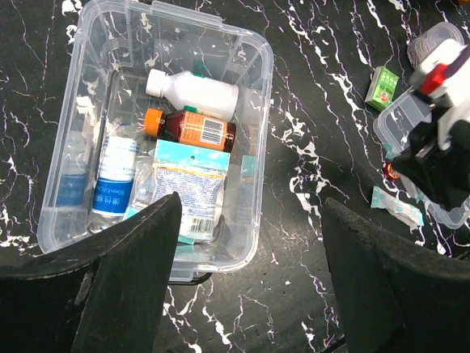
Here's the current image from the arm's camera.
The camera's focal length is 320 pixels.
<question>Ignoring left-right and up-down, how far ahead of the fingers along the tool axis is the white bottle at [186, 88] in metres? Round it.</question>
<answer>It's 0.20 m.</answer>
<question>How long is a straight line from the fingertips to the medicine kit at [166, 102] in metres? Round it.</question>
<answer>The fingertips are 0.27 m from the medicine kit at [166, 102].</answer>
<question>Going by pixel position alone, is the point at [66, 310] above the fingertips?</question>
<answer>No.</answer>
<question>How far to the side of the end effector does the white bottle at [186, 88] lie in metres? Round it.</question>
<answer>Just about 0.07 m left.</answer>
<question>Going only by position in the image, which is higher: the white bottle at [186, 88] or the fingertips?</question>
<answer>The white bottle at [186, 88] is higher in the image.</answer>
